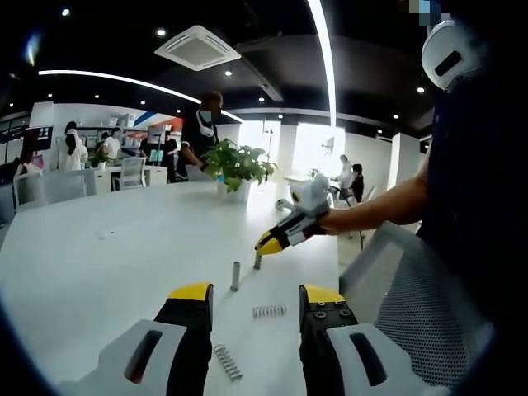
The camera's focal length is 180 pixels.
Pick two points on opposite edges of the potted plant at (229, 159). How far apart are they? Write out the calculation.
Physical size ≈ 26.1 cm
Edges: (215, 145), (251, 180)
Size in pixels = sqrt((251 - 215)^2 + (180 - 145)^2) = 50 px
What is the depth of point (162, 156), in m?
3.392
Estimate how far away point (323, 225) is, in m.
0.346
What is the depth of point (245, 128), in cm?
567.9
